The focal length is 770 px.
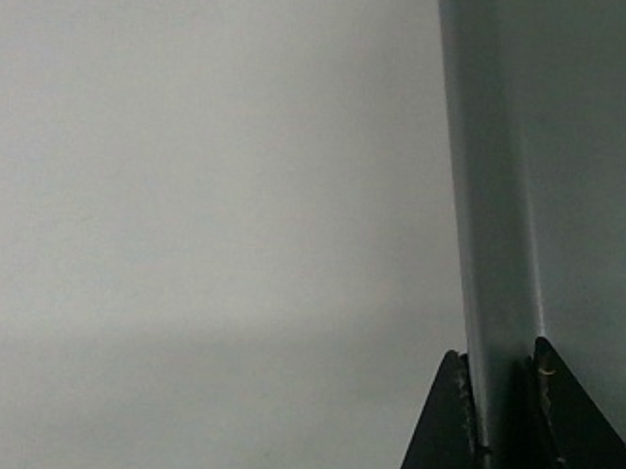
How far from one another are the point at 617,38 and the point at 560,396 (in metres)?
0.060

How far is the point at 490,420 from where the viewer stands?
0.087 m

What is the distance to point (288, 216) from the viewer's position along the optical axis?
0.175 metres

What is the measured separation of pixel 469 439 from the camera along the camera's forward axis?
79mm

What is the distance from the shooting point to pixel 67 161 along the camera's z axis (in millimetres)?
192

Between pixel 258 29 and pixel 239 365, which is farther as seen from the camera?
pixel 258 29

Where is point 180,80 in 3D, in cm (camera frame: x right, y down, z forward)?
(-3.2, -3.8, 19.3)

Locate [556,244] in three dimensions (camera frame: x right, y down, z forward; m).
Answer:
(0.034, 0.001, 0.105)

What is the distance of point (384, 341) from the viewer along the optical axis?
161 mm

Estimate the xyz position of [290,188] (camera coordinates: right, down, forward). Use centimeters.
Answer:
(-0.5, -1.1, 17.7)

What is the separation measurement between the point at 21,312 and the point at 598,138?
133 millimetres

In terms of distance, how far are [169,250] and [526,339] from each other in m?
0.101

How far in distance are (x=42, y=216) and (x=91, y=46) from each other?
0.047m

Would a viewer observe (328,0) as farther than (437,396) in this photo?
Yes

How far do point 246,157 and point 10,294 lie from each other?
0.061 meters

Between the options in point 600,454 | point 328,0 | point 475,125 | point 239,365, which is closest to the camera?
point 600,454

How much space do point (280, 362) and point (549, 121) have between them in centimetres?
8.1

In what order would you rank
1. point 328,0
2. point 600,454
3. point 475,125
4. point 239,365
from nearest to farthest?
point 600,454 → point 475,125 → point 239,365 → point 328,0

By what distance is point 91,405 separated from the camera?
0.171m

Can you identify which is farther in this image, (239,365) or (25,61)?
(25,61)

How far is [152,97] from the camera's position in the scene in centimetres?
19.4

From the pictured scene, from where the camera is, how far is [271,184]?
17.8 cm

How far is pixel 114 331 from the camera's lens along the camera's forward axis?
0.175 metres
